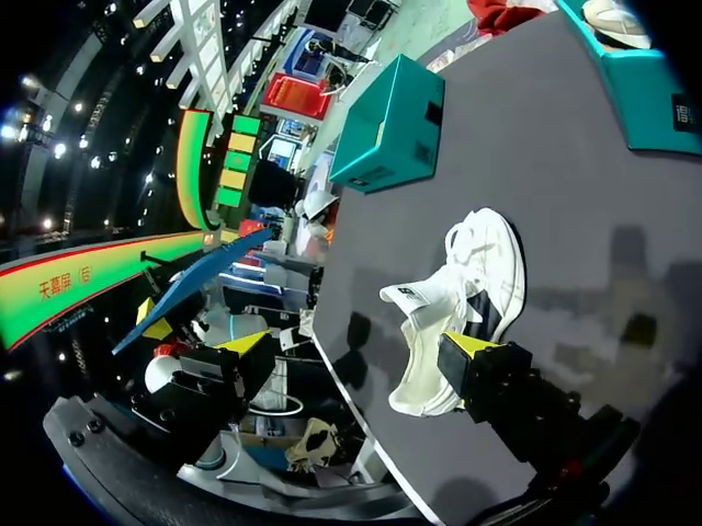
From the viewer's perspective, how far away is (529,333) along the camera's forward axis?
214 mm

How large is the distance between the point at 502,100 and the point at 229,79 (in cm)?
893.7

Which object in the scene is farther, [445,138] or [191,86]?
[191,86]

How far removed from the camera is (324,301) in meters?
0.977

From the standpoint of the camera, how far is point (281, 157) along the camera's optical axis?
665.9 centimetres

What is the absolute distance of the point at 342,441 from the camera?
151.9 centimetres

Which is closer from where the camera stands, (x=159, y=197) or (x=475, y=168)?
(x=475, y=168)

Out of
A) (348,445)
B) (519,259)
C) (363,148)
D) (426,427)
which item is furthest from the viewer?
(348,445)

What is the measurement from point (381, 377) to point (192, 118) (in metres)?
7.830

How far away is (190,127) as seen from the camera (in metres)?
4.936

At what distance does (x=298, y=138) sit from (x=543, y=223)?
24.900 ft

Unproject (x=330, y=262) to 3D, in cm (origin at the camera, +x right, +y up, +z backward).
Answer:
(-9.8, -4.0, -100.2)

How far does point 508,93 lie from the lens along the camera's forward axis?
0.274m

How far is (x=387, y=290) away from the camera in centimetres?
22.4

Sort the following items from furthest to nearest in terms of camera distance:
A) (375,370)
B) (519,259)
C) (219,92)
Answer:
(219,92) > (375,370) > (519,259)

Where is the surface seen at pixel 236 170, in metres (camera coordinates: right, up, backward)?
(-3.774, 2.667, -6.490)

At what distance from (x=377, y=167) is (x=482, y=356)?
0.499m

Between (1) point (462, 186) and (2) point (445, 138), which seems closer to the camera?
(1) point (462, 186)

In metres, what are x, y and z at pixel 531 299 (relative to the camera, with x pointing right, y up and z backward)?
(0.222, -0.058, -0.224)

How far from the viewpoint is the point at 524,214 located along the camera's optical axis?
0.830 ft

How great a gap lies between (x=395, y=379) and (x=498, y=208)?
38.5 centimetres

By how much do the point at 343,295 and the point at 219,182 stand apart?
748.7 cm

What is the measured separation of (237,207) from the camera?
6.787 meters
